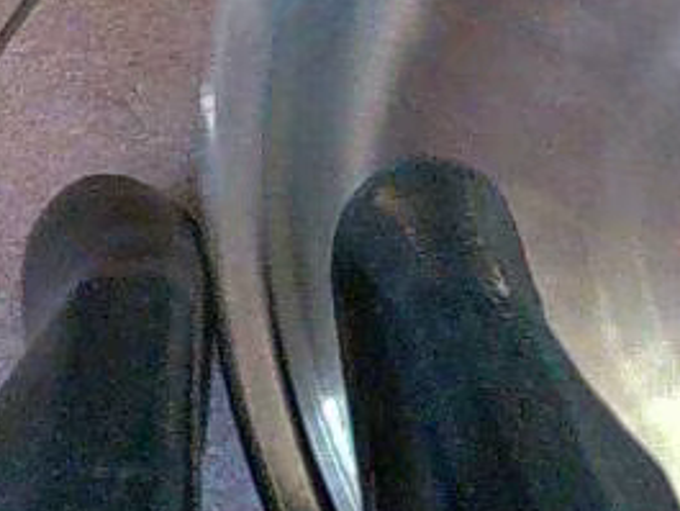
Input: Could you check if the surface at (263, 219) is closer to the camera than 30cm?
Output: Yes
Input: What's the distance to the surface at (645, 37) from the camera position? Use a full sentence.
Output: From where the picture was taken, the surface at (645, 37) is about 13.7cm away.
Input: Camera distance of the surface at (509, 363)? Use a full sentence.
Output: Along the camera's viewing axis, the surface at (509, 363) is 7.2cm out.
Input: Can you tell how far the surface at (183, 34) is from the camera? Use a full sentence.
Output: Looking through the camera, the surface at (183, 34) is about 13.7cm away.
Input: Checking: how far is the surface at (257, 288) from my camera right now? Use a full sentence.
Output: Judging by eye, the surface at (257, 288) is 10.6cm from the camera.
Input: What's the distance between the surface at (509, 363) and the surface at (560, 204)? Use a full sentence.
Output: As the crow flies, the surface at (509, 363) to the surface at (560, 204) is 5.6cm.
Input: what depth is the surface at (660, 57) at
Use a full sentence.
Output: From where the picture was taken, the surface at (660, 57) is about 13.7cm away.
